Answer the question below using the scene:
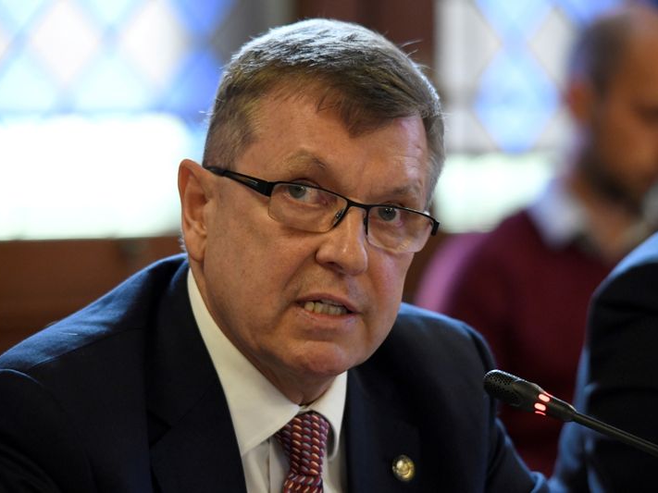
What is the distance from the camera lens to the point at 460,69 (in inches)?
313

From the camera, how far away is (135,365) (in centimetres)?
336

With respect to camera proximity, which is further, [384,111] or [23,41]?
[23,41]

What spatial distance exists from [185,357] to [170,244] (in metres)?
3.29

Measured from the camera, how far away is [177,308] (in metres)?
3.64

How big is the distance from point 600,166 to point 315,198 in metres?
3.89

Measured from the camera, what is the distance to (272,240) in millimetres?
3316

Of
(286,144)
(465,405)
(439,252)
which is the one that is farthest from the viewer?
(439,252)

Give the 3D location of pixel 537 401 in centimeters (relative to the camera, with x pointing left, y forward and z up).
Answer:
(-30, 315, -23)

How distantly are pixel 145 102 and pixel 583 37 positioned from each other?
61.8 inches

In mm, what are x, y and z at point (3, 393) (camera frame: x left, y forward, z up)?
(462, 3051, -209)

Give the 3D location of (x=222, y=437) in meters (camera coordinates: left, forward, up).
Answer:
(0.17, 3.41, -0.30)

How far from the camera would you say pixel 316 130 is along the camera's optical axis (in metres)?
3.29

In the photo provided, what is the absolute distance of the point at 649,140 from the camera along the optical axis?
700 cm

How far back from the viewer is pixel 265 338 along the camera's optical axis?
3.35 meters

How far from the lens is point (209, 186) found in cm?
352

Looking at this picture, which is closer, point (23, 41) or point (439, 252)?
point (23, 41)

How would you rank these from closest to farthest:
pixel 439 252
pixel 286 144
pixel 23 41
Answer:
pixel 286 144
pixel 23 41
pixel 439 252

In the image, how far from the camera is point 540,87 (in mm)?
8152

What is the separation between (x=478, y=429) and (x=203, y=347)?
62 centimetres

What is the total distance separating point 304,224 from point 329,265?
0.07 metres

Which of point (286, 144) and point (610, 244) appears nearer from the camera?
point (286, 144)

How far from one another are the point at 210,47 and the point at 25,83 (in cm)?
83
